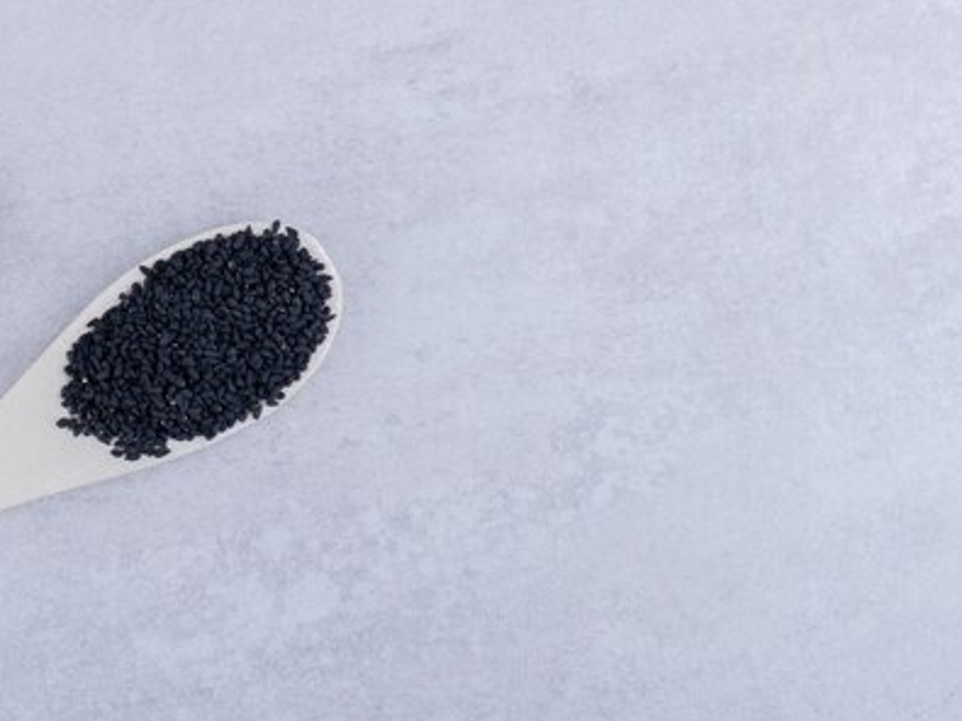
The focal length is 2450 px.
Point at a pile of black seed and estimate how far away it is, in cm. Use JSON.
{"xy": [198, 342], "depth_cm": 45.0}
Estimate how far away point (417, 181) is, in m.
0.470
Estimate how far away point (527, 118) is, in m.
0.470
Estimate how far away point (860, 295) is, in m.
0.473
